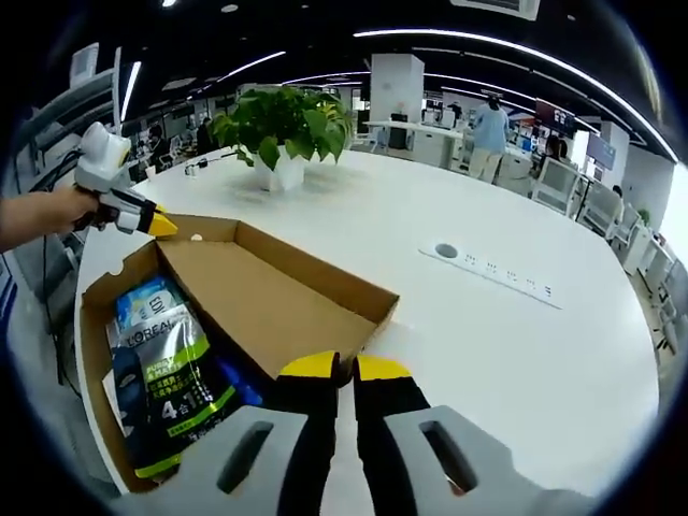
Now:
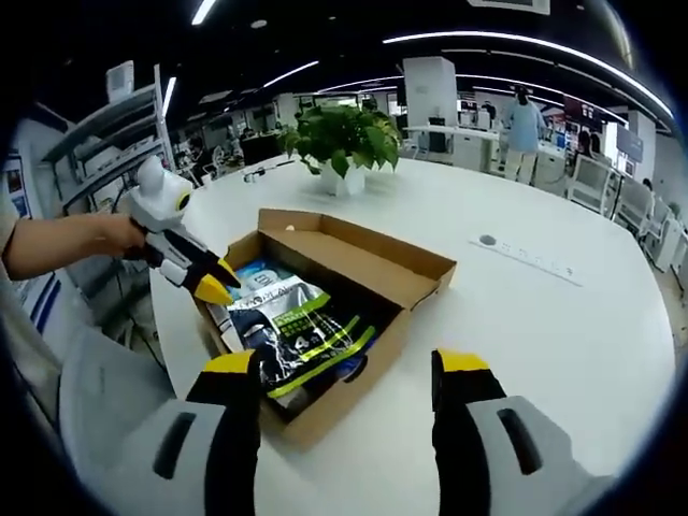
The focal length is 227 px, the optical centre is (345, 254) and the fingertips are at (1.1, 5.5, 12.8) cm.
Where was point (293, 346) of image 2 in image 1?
[160, 414]
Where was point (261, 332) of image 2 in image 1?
[134, 385]
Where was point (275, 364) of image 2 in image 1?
[142, 435]
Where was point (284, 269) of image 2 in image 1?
[178, 292]
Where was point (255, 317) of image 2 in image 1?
[130, 362]
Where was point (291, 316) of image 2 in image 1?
[164, 368]
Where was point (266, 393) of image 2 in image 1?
[134, 471]
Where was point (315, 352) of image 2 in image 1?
[182, 427]
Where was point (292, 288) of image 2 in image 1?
[175, 325]
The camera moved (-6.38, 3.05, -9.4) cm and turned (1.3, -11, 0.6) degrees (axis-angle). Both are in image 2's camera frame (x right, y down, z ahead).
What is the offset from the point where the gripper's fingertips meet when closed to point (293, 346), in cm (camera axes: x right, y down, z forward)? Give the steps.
In image 1: (160, 414)
Lens distortion: too large to triangulate
Estimated depth ≈ 20.6 cm
Right of the camera ≈ -5.0 cm
Down from the camera ≈ 9.1 cm
From the fingertips = (right, down, depth) - fingertips = (-5.0, 9.1, 20.6) - (1.1, 5.5, 12.8) = (-6.1, 3.6, 7.8) cm
Would the fingertips close on that exact spot? no
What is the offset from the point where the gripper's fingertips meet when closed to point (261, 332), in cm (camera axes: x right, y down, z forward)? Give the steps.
In image 1: (134, 385)
Lens distortion: too large to triangulate
Estimated depth ≈ 22.2 cm
Right of the camera ≈ -9.0 cm
Down from the camera ≈ 8.4 cm
From the fingertips = (right, down, depth) - fingertips = (-9.0, 8.4, 22.2) - (1.1, 5.5, 12.8) = (-10.1, 2.9, 9.4) cm
Would the fingertips close on that exact spot? no
